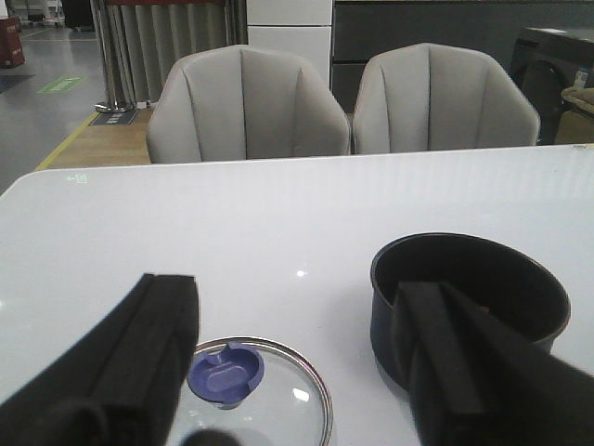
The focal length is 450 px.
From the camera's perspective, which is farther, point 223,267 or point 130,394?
point 223,267

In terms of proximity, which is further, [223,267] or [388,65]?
[388,65]

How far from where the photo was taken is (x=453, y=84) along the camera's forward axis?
47.76 inches

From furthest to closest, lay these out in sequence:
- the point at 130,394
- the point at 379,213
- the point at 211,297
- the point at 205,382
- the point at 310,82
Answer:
the point at 310,82 → the point at 379,213 → the point at 211,297 → the point at 205,382 → the point at 130,394

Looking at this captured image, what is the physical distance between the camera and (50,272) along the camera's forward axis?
0.58m

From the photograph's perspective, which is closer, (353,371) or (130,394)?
(130,394)

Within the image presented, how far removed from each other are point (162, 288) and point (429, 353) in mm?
58

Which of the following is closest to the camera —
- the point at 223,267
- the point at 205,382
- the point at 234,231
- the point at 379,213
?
the point at 205,382

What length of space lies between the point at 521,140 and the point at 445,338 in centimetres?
121.0

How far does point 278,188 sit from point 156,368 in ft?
2.38

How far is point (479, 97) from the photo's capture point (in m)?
1.20

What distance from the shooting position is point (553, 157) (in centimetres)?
93.6

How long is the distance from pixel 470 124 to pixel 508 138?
0.332ft

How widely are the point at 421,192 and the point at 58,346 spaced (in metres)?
0.58

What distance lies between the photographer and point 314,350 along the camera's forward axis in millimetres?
458

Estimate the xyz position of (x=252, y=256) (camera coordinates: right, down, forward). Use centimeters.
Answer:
(-6.1, 7.3, 61.1)

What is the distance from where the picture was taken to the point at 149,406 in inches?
3.07

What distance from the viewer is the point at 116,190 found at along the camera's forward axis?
30.82 inches

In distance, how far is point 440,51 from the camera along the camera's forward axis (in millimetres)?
1231

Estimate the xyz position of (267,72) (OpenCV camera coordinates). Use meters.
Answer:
(-0.076, -0.329, 1.151)

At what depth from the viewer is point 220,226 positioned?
68.5 cm

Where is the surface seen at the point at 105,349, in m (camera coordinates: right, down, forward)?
(-0.034, 0.026, 0.081)

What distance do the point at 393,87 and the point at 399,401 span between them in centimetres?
93.2
